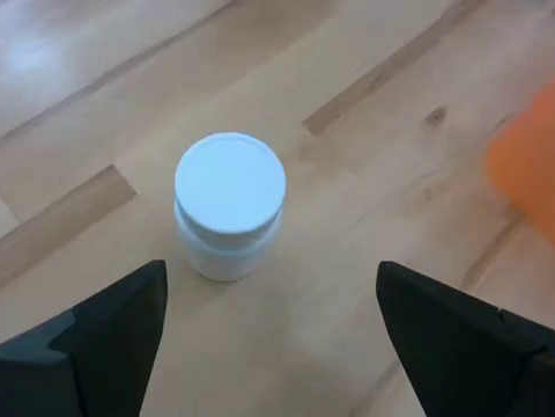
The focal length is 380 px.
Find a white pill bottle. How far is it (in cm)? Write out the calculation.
Location: (230, 175)
Edge pixels: (175, 204), (281, 208)
Apparent span = √((281 − 175)² + (208 − 204)²) = 106 px
Actual span ≈ 3.6 cm
Distance = focal length × actual span ÷ apparent span = 380 × 3.6 ÷ 106 = 12.9 cm
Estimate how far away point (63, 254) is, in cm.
18.5
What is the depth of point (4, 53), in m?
0.23
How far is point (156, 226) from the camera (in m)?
0.20
